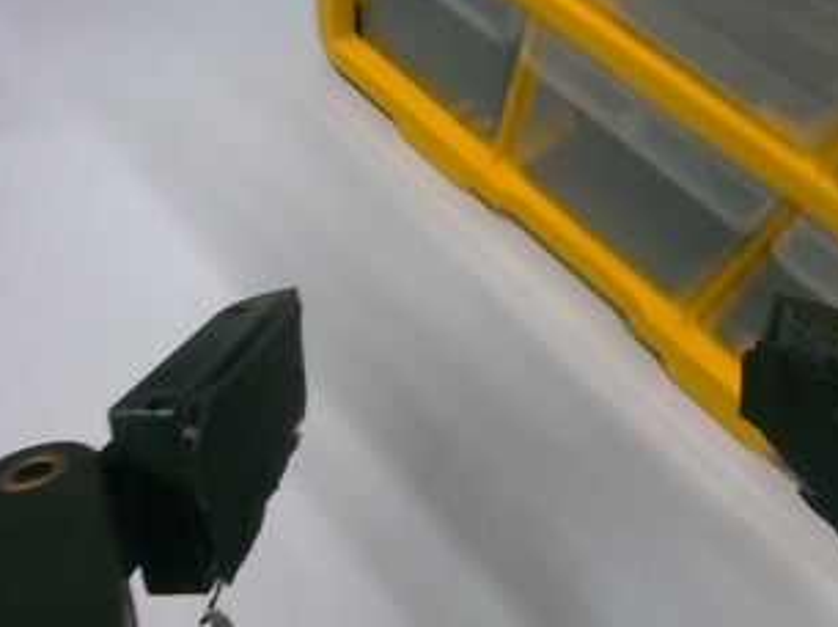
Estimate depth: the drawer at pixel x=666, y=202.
24.0 cm
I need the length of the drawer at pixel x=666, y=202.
10.8 cm
